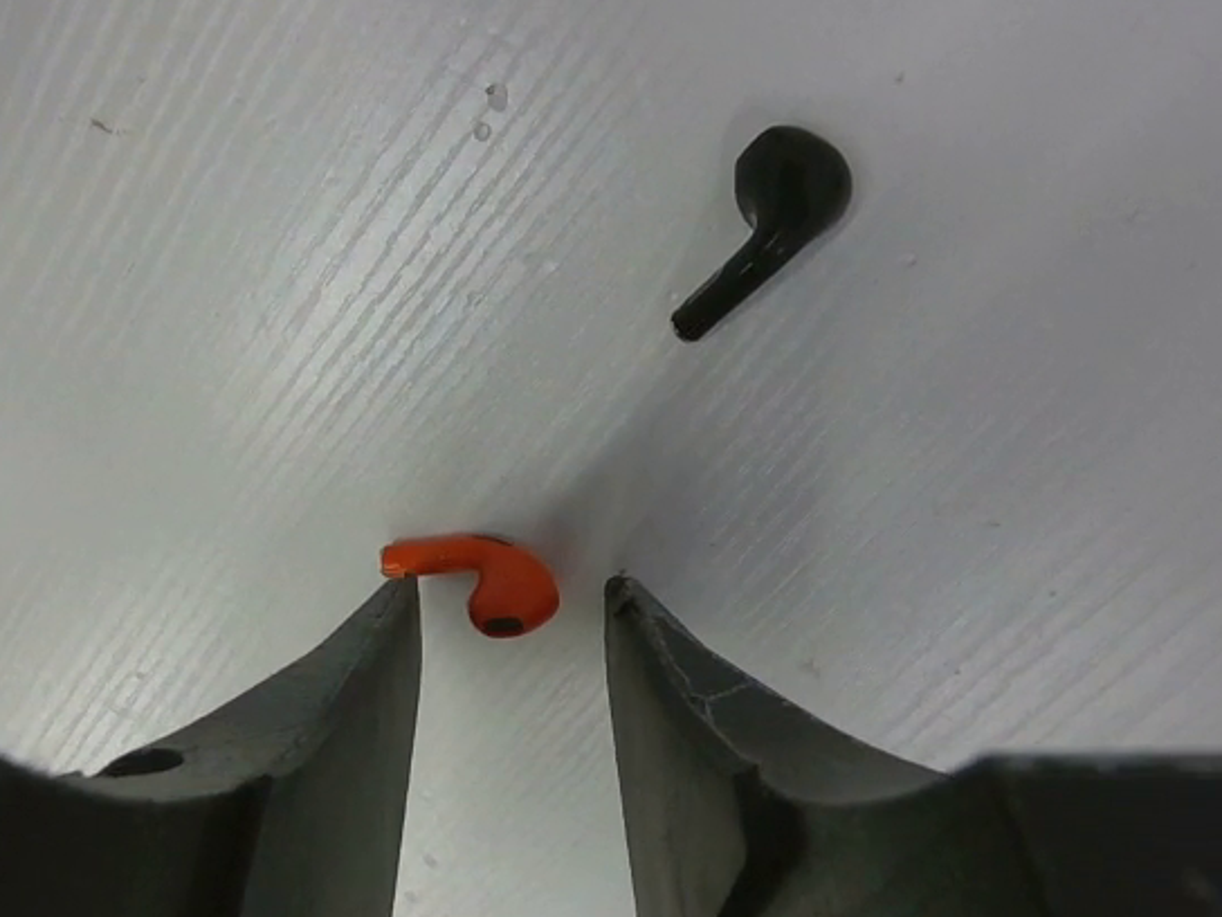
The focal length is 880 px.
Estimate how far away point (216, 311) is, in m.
0.150
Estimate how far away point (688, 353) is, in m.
0.137
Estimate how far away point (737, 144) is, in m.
0.127
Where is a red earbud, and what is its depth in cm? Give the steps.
Position in the image: (515, 594)
Edges: (419, 539), (549, 618)
Span in pixels = √((549 - 419)² + (618 - 539)²) = 152 px
True span ≈ 2.7 cm
Depth = focal length · true span / span in pixels = 880 · 2.7 / 152 = 15.6 cm
